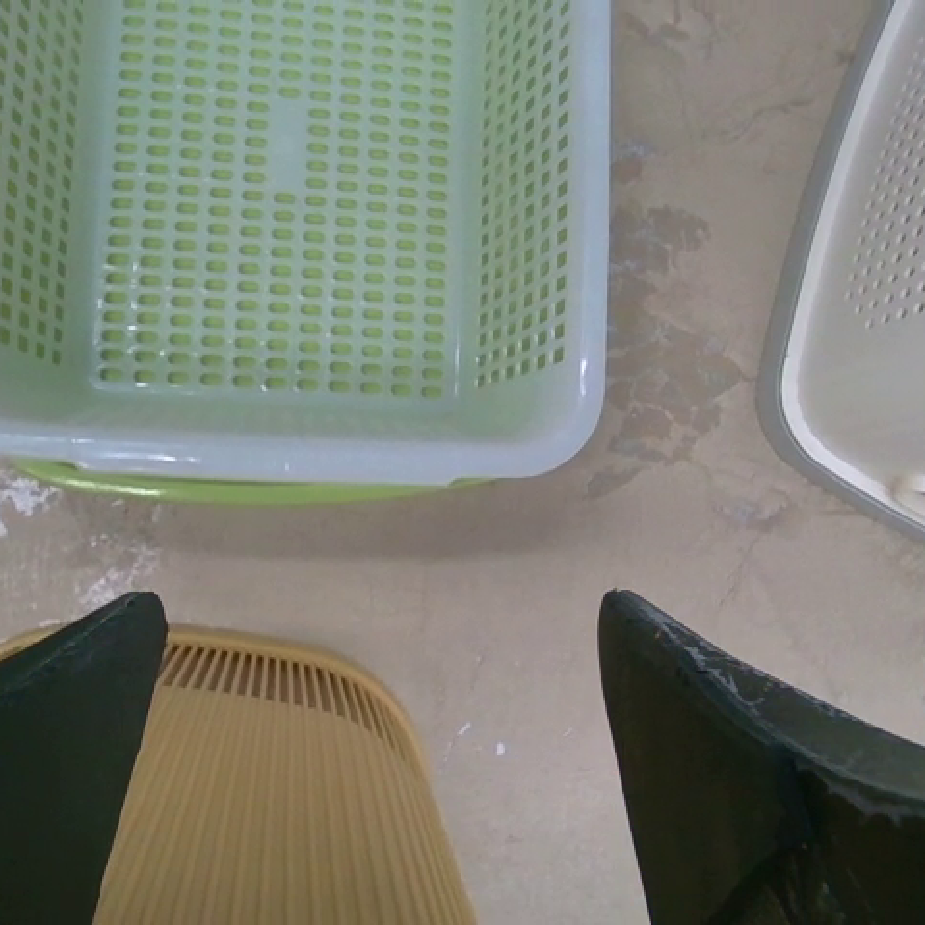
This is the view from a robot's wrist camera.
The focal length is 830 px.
Measured along the approach axis, the fingertips are short of the basket at pixel (259, 197) by 31.3 cm.
Relative to the end effector, the basket at pixel (259, 197) falls on the left.
